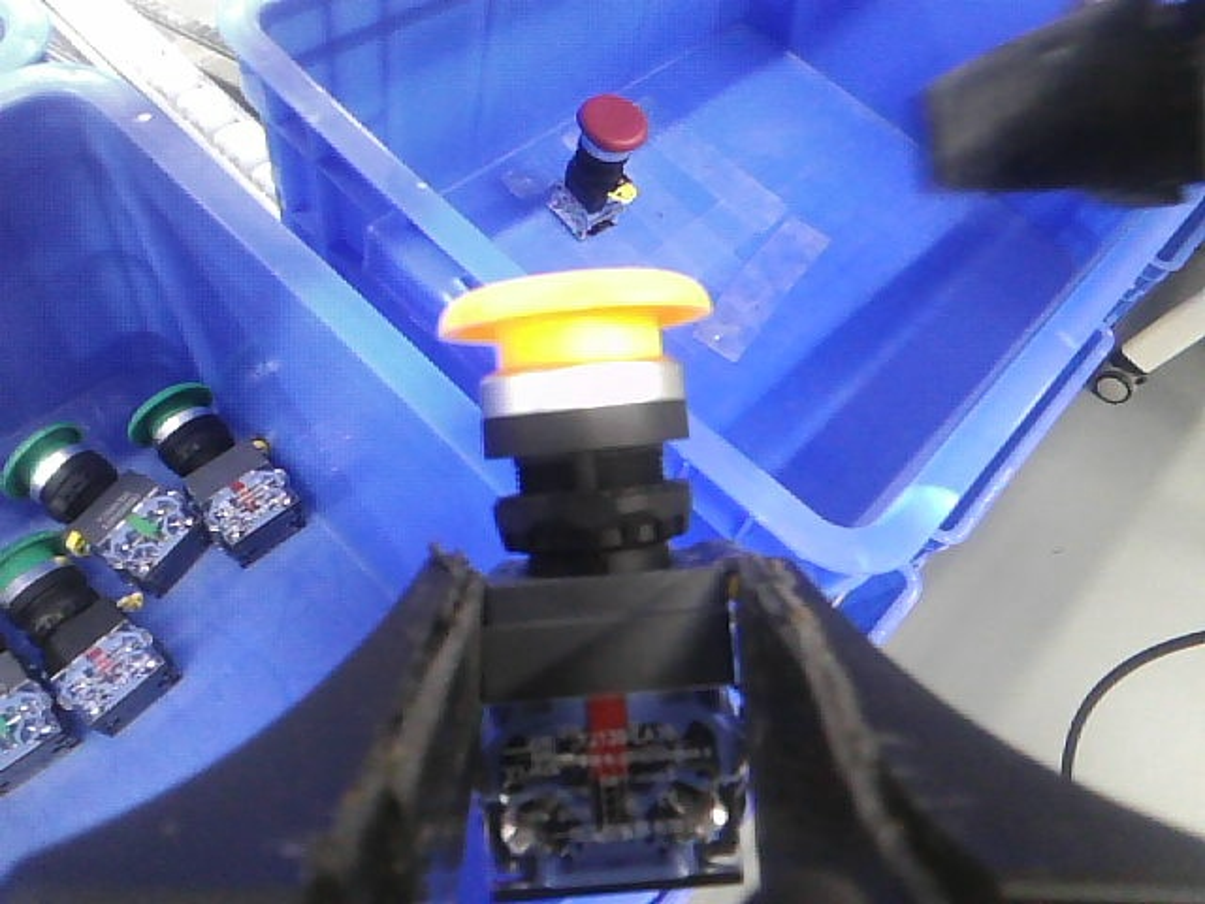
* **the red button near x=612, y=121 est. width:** 0.037 m
